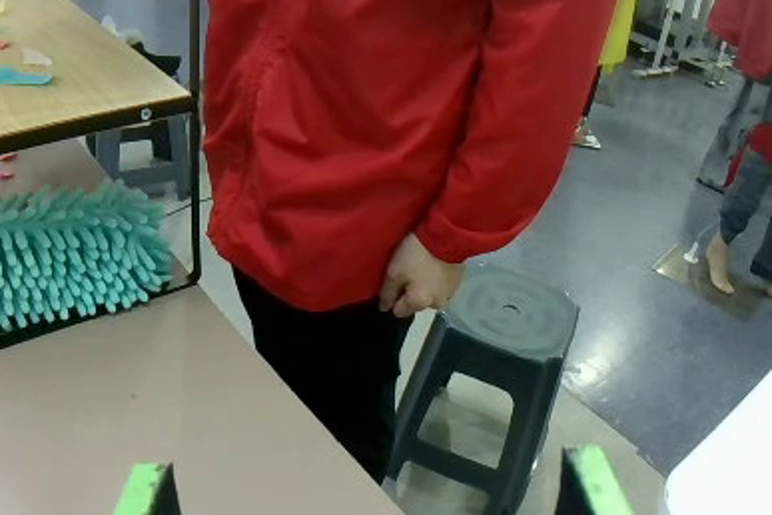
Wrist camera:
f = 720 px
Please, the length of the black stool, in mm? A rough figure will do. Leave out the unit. 425
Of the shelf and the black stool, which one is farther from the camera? black stool
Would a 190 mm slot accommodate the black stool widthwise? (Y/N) N
